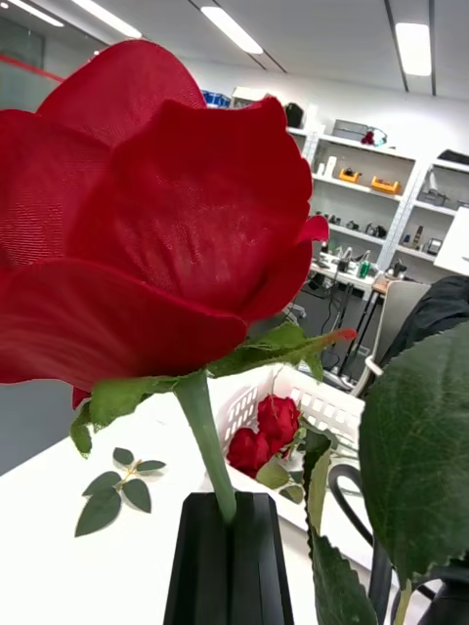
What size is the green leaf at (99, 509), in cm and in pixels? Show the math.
Physical size ≈ 6.5 cm
Edge pixels: (76, 525), (119, 496)
Size in pixels = sqrt((119 - 76)^2 + (525 - 496)^2) = 52 px
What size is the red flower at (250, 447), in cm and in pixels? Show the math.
Physical size ≈ 6.6 cm
Edge pixels: (239, 469), (259, 432)
Size in pixels = sqrt((259 - 239)^2 + (469 - 432)^2) = 42 px
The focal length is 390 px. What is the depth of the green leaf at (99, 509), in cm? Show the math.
Distance = focal length * physical size / size in pixels = 390 * 6.5 / 52 = 48.8 cm
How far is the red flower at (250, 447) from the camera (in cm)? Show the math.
Distance = focal length * physical size / size in pixels = 390 * 6.6 / 42 = 61.3 cm
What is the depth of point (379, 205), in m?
5.271
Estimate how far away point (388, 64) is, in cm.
461.4
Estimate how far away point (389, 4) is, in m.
3.454
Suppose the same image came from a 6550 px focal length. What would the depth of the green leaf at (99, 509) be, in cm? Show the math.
Distance = focal length * physical size / size in pixels = 6550 * 6.5 / 52 = 818.8 cm
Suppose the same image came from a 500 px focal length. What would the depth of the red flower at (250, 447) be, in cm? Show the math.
Distance = focal length * physical size / size in pixels = 500 * 6.6 / 42 = 78.6 cm
